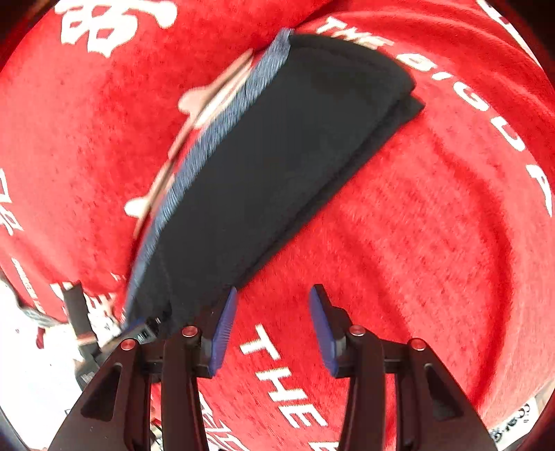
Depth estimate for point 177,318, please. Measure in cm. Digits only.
23.7
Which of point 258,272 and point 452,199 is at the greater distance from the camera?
point 258,272
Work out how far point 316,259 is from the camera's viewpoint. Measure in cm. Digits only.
14.2
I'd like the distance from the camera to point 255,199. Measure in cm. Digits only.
16.2
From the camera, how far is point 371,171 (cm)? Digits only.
11.7
